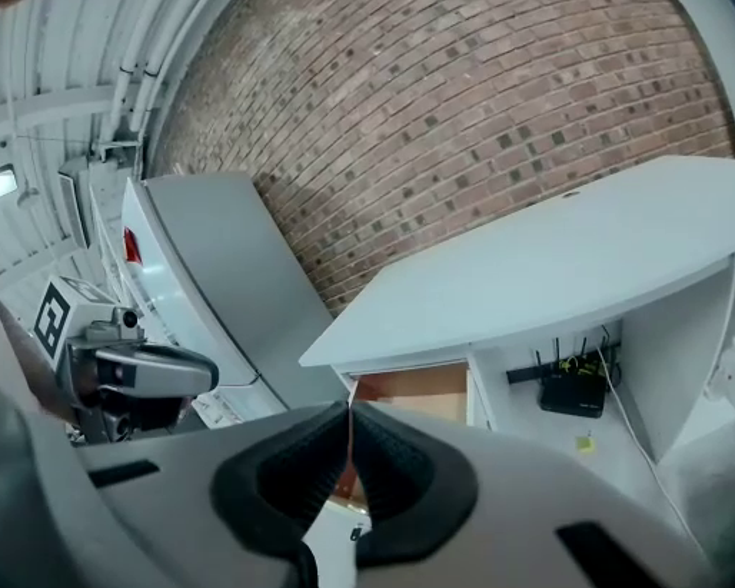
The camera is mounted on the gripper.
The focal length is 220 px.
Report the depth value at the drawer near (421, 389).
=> Estimated at 19.2 inches.
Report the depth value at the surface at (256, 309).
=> Estimated at 30.2 inches.
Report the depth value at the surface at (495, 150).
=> Estimated at 23.5 inches.
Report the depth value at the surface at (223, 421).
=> Estimated at 39.1 inches.
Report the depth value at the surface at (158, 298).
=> Estimated at 26.9 inches.
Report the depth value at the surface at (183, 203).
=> Estimated at 23.8 inches.
